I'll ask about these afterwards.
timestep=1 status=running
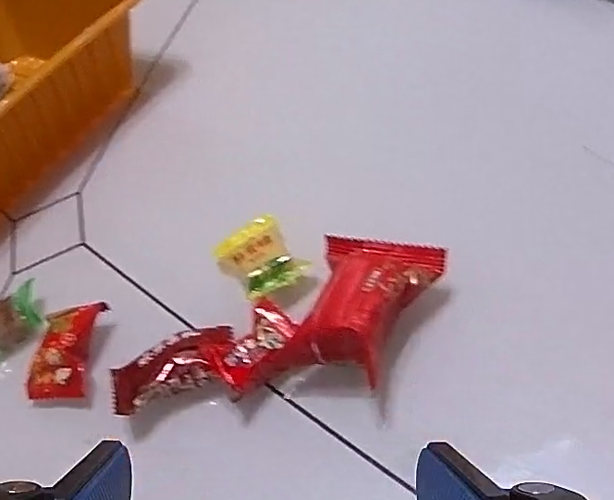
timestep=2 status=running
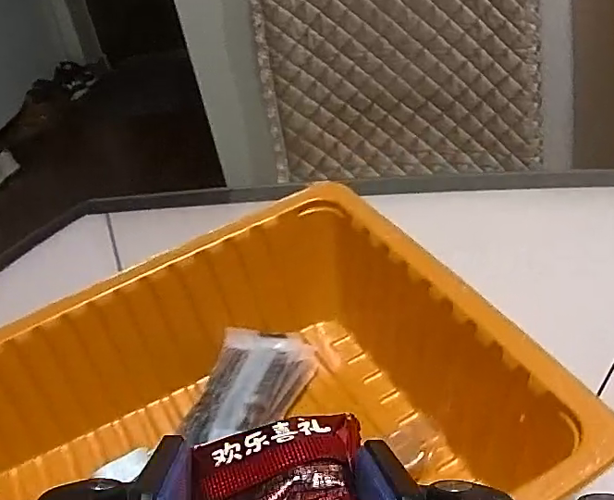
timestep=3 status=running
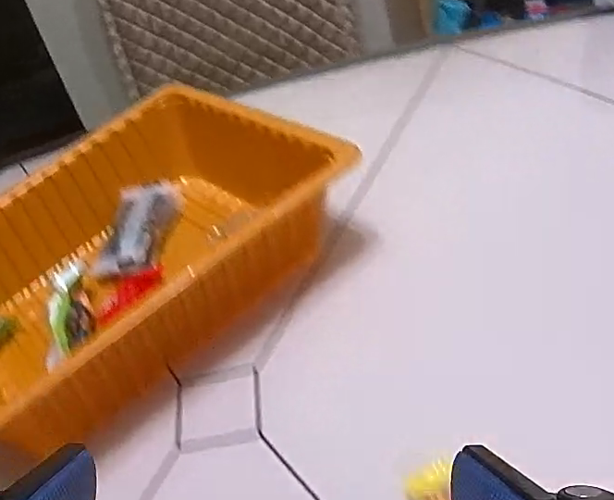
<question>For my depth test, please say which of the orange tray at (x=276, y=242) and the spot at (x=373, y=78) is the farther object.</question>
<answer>Of the orange tray at (x=276, y=242) and the spot at (x=373, y=78), the camera is farther from the spot at (x=373, y=78).</answer>
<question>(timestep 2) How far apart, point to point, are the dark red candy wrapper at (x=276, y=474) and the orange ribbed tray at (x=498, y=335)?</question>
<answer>Between the dark red candy wrapper at (x=276, y=474) and the orange ribbed tray at (x=498, y=335), the distance is 14.9cm.</answer>
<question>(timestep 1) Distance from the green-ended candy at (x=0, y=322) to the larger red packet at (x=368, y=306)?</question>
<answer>In the real scene, the larger red packet at (x=368, y=306) and the green-ended candy at (x=0, y=322) are separated by 18.3cm, point to point.</answer>
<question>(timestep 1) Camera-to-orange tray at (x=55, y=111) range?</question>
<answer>The orange tray at (x=55, y=111) lies at roughly 38.8cm from the camera.</answer>
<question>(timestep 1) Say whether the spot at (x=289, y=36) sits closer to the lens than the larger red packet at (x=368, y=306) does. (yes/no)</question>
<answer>no</answer>
